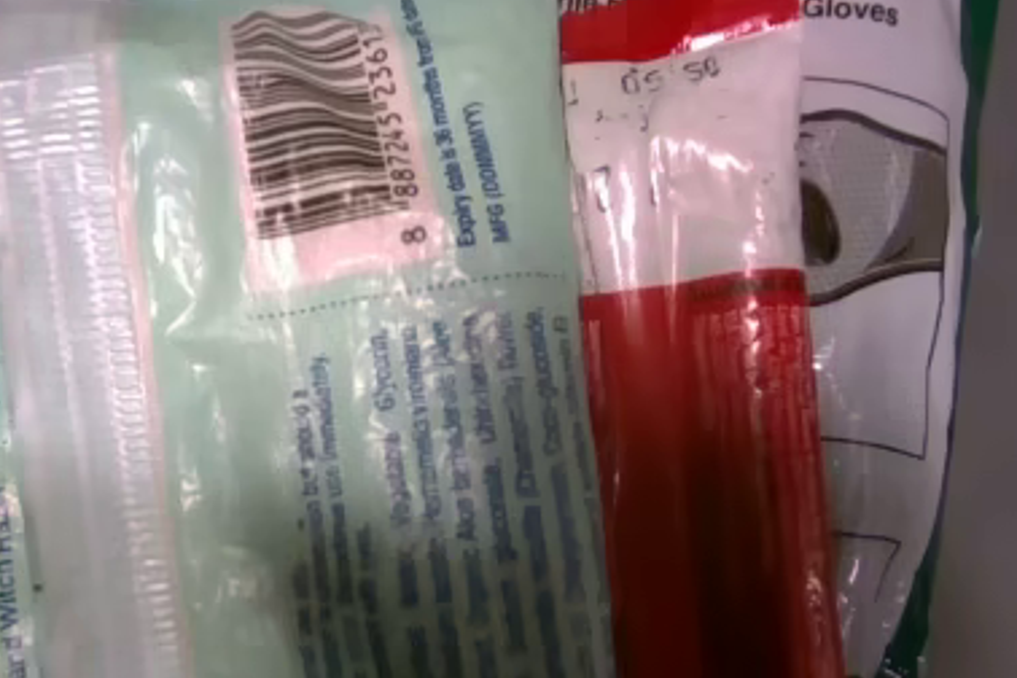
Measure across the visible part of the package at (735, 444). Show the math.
Physical size: about 1.9 cm
Opposite edges: (601, 455), (816, 438)
Size in pixels = sqrt((816 - 601)^2 + (455 - 438)^2) = 216 px
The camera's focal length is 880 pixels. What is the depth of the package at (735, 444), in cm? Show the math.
Distance = focal length * physical size / size in pixels = 880 * 1.9 / 216 = 7.7 cm
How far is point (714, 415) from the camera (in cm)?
7.7
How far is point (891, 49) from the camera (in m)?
0.087
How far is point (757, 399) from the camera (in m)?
0.076
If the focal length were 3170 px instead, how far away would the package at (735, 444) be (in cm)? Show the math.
Distance = focal length * physical size / size in pixels = 3170 * 1.9 / 216 = 27.9 cm
